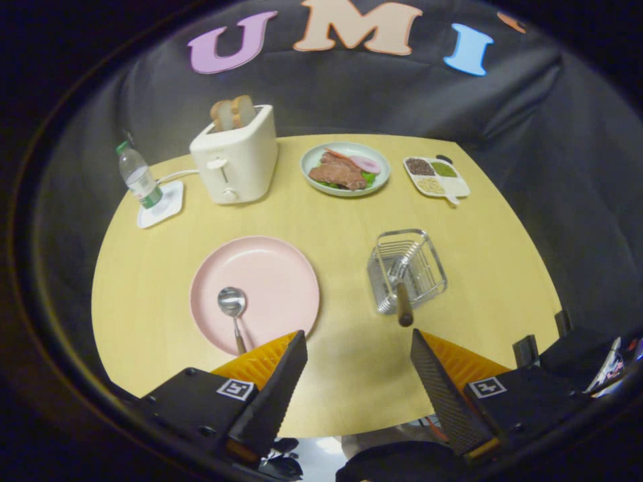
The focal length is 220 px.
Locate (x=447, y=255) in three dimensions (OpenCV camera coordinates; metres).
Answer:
(0.235, 0.030, 0.365)

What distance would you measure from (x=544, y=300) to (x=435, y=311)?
309 mm

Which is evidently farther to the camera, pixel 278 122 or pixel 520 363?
pixel 278 122

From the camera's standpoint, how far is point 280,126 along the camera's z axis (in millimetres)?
663

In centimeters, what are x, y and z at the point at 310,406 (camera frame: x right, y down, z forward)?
(-3.2, 26.4, 22.5)

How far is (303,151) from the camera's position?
548 millimetres

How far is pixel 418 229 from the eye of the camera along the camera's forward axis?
283 mm

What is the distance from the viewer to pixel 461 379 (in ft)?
0.212

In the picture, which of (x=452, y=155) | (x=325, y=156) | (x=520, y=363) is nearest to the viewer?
(x=520, y=363)

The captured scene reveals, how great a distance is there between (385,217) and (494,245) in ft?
0.872

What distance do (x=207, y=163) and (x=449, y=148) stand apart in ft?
2.477

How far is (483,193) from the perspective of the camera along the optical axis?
48.3 cm

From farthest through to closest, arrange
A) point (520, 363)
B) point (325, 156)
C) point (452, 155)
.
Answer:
1. point (452, 155)
2. point (325, 156)
3. point (520, 363)

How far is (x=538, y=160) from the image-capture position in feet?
1.560

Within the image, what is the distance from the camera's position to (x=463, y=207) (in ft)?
1.460

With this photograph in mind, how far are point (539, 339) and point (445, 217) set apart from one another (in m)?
0.390

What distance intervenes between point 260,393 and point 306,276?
0.859ft

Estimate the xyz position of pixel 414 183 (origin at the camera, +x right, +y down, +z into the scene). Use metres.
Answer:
(0.214, -0.159, 0.467)

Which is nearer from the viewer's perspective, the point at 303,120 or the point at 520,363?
the point at 520,363

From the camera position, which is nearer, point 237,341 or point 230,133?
point 237,341

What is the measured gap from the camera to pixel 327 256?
0.371 m

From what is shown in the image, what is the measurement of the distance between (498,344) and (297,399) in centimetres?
35.3

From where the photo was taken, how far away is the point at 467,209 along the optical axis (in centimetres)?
44.1
